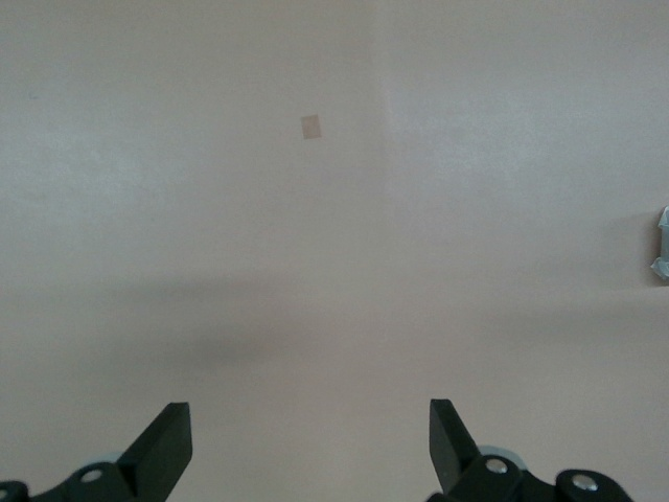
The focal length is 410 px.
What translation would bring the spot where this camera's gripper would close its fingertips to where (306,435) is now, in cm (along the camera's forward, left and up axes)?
(43.3, 3.6, -20.4)

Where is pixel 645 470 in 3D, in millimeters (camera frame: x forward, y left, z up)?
(606, -462, -322)

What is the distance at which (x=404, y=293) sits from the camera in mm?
570

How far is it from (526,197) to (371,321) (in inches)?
10.78

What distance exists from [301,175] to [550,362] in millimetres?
445

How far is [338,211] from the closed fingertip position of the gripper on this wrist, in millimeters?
409

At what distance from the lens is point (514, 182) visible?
1.805ft

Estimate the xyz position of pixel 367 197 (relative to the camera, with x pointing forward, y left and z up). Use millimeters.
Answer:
(552, -40, 79)

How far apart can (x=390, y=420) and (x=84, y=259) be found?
1.622ft

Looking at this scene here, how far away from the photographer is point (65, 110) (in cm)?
53.7

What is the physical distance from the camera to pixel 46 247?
560 mm

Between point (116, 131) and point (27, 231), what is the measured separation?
0.190 m

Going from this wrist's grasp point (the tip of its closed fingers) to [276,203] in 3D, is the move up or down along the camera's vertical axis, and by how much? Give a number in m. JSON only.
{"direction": "up", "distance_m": 0.133}

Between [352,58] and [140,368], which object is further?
[140,368]

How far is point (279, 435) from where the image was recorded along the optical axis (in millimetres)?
597

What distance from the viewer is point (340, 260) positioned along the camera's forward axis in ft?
1.848

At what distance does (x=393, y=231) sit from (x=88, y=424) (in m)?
0.529

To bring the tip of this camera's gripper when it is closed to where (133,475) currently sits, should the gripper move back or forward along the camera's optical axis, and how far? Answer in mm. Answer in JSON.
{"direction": "back", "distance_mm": 52}

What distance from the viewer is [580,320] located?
57.6cm

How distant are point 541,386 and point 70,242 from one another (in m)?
0.703

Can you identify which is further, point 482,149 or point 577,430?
point 577,430

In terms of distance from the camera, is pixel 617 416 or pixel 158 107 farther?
pixel 617 416

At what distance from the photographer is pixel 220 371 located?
0.584 metres

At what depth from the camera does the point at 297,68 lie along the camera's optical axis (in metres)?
0.530

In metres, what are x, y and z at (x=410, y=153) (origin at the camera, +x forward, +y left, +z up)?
(0.545, -0.097, 0.138)
